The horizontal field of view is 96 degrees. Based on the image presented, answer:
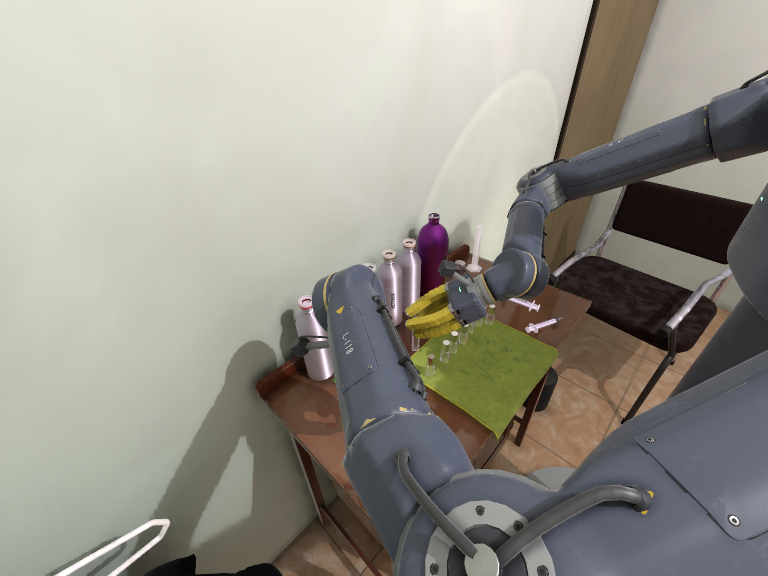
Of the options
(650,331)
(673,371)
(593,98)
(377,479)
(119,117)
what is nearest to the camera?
(377,479)

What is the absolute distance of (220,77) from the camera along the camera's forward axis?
1.576 feet

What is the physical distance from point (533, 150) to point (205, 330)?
1291 mm

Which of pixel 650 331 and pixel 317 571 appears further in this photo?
pixel 650 331

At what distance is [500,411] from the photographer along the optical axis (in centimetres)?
69.4

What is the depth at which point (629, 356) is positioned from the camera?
1.765 m

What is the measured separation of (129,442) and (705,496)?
75.7 centimetres

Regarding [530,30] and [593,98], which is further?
[593,98]

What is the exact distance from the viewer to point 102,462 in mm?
577

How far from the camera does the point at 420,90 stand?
0.767m

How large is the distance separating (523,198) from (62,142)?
0.804m

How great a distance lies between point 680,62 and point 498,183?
1391mm

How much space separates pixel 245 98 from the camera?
0.514 metres

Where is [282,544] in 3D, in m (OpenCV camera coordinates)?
(-0.333, 0.842, 1.127)

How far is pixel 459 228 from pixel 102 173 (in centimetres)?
93.7

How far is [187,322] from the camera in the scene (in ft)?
1.928

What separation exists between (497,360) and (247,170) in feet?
2.145

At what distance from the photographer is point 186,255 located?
54.3 cm

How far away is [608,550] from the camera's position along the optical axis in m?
0.149

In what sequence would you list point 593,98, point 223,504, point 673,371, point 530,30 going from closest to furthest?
1. point 223,504
2. point 530,30
3. point 593,98
4. point 673,371

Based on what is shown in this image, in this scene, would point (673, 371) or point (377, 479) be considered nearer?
point (377, 479)

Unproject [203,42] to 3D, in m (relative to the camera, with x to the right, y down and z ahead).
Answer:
(-0.237, -0.322, 0.451)

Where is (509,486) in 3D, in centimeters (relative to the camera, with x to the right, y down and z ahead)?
(6.7, 10.6, 18.3)
